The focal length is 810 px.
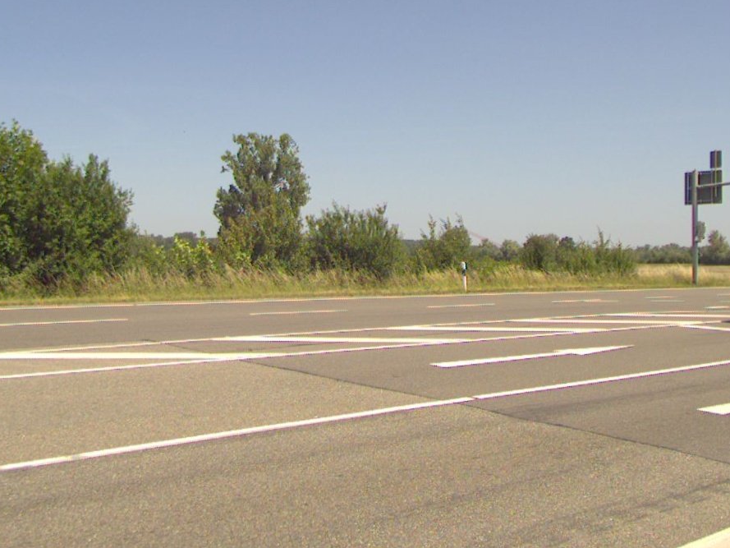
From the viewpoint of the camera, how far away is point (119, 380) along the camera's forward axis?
326 inches

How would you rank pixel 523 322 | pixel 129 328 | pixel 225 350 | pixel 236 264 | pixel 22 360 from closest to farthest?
1. pixel 22 360
2. pixel 225 350
3. pixel 129 328
4. pixel 523 322
5. pixel 236 264

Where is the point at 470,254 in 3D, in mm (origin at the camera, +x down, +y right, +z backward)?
(-846, 4519, -35815)

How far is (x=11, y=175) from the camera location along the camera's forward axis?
889 inches

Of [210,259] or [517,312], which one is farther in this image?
[210,259]

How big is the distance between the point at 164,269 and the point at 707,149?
3394 centimetres

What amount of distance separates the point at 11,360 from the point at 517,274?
28458 millimetres

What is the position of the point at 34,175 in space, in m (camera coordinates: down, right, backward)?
(-2.56, -9.01, -21.17)

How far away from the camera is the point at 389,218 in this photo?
101 feet

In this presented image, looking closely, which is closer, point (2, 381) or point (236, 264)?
point (2, 381)

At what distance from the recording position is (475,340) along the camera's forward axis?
13041mm

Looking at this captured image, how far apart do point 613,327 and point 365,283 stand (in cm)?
1407

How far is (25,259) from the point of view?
21.1 m

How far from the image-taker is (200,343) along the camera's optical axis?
456 inches

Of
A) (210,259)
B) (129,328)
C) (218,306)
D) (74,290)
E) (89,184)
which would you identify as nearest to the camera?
(129,328)

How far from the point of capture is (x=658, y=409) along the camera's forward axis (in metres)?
7.92

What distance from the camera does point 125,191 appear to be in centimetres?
2485

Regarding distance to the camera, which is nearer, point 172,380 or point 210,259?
point 172,380

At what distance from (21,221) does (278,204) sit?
11.0 metres

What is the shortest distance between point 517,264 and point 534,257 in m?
2.85

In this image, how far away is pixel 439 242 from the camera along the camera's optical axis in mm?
35646

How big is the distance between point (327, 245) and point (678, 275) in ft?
79.9

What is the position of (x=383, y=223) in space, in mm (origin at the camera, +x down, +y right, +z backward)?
(-1841, 646, -30999)
